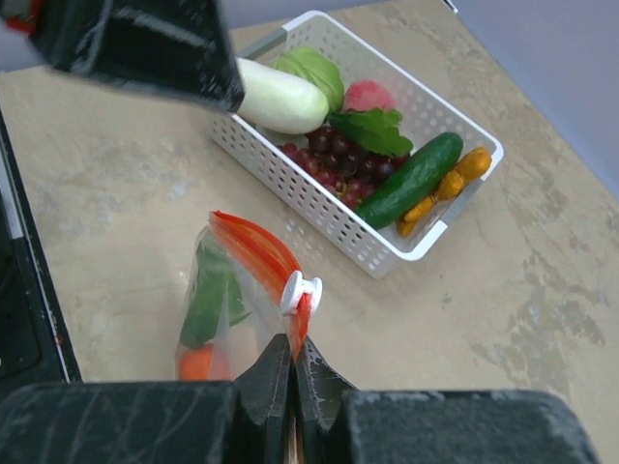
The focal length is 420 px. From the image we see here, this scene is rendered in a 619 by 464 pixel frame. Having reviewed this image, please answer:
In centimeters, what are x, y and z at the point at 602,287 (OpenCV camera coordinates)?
(36.5, 7.0, 52.7)

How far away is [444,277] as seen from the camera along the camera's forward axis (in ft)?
1.602

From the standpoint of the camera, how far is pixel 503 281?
50.2 cm

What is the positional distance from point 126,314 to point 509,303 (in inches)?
16.52

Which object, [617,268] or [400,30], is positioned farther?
[400,30]

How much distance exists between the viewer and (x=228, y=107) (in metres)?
0.190

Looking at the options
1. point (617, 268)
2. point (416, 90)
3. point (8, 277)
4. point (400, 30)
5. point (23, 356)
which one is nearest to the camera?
point (23, 356)

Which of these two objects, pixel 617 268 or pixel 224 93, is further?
pixel 617 268

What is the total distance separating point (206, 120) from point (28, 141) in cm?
20.1

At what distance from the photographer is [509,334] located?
471 millimetres

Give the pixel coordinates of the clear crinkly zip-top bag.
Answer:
(215,313)

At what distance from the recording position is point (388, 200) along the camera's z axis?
43.8 centimetres

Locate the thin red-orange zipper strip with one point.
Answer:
(252, 246)

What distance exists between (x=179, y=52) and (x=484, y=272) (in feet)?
1.461

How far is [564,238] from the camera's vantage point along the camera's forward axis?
552mm

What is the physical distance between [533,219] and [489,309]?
15.5 centimetres

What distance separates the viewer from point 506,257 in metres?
0.519

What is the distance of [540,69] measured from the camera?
66.0cm

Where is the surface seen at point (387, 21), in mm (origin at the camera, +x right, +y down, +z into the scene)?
(126, -342, 687)
